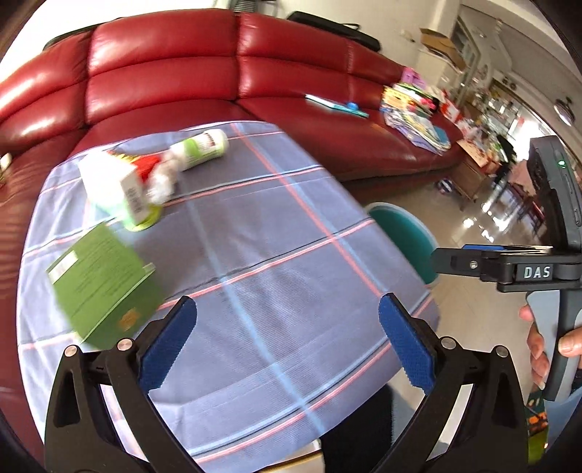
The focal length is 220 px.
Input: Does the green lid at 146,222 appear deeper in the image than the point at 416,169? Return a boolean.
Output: False
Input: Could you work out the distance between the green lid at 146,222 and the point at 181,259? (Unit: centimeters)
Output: 7.5 centimeters.
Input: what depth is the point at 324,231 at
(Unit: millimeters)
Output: 322 millimeters.
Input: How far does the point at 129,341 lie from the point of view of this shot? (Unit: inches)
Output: 2.4 inches.
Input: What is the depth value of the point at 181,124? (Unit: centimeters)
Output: 59.4 centimeters.
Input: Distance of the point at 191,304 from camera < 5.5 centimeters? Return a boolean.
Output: False
